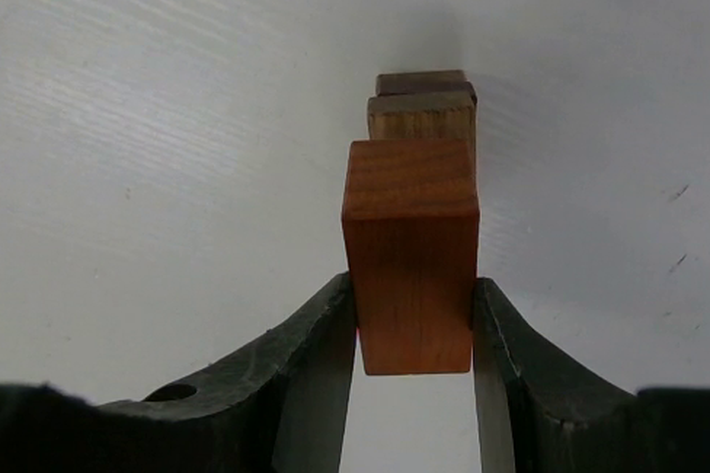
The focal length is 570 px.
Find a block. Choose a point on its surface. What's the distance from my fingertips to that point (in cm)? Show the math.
Where the fingertips would meet: at (413, 289), depth ≈ 14.9 cm
Block: at (412, 197), depth ≈ 12.7 cm
Forward = object depth - fingertip depth = 12.7 - 14.9 = -2.2 cm
Right of the fingertips ≈ 0.1 cm
Down from the fingertips ≈ -2.3 cm
Straight-line distance = √(forward² + right² + down²) = √((-2.2)² + 0.1² + (-2.3)²) = 3.2 cm
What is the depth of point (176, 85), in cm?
18.8
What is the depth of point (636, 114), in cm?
20.9
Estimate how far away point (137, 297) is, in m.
0.232
